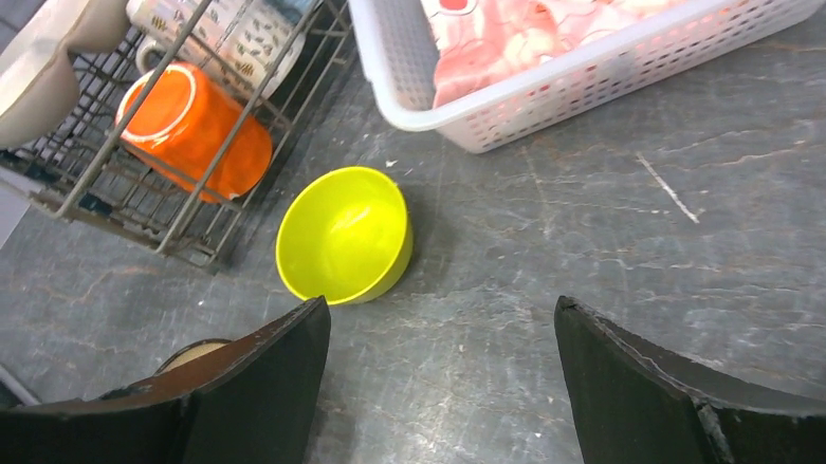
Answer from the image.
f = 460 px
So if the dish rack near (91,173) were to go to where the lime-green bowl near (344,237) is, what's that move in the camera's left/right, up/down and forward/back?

right 13.7 centimetres, down 3.6 centimetres, forward 10.9 centimetres

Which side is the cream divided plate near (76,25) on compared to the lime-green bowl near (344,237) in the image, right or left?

left

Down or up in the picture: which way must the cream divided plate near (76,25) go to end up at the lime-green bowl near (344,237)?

down

